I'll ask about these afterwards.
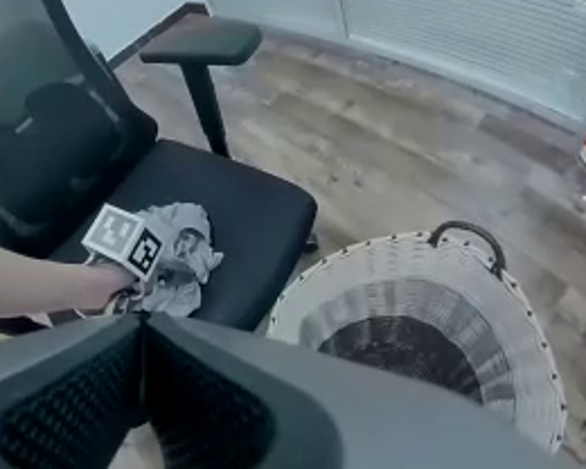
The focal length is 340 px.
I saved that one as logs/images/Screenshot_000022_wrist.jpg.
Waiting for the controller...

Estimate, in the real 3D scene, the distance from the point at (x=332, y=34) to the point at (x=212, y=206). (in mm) Looks like 1266 mm.
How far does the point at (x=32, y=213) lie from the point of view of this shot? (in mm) Roughly 608 mm.
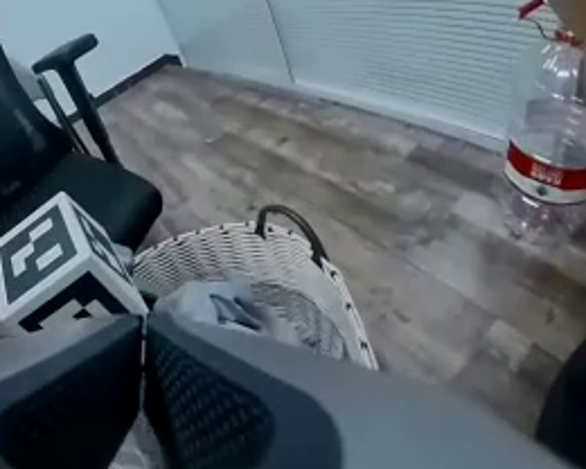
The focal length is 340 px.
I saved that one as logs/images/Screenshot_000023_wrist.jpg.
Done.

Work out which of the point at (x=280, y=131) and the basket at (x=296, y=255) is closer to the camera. It's the basket at (x=296, y=255).
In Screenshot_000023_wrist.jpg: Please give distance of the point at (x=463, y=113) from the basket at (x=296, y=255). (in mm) It comes to 879 mm.
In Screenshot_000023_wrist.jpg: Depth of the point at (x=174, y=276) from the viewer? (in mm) Roughly 587 mm.
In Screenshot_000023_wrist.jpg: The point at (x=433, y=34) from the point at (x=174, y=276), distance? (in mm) About 979 mm apart.
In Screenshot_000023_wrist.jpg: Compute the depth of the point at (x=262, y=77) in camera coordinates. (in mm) It's about 1679 mm away.
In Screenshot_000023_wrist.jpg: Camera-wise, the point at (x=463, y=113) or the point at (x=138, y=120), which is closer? The point at (x=463, y=113) is closer.
